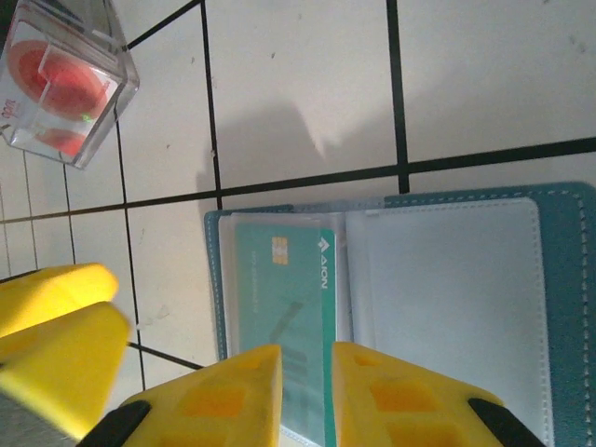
> Given the fingertips' 6 in straight-line range, does the teal card at pixel 280,289 lie out of range?
[A] Yes
[B] No
[B] No
> In camera-relative terms, what left/right, up/down and forward/back movement carries the box at pixel 60,84 to the position of the teal card at pixel 280,289?
[A] 5.5 in to the right / 4.5 in up / 2.8 in back
[B] 5.5 in to the left / 4.5 in up / 2.8 in back
[C] 5.5 in to the right / 4.5 in down / 2.8 in back
[D] 5.5 in to the left / 4.5 in down / 2.8 in back
[C] 5.5 in to the right / 4.5 in down / 2.8 in back
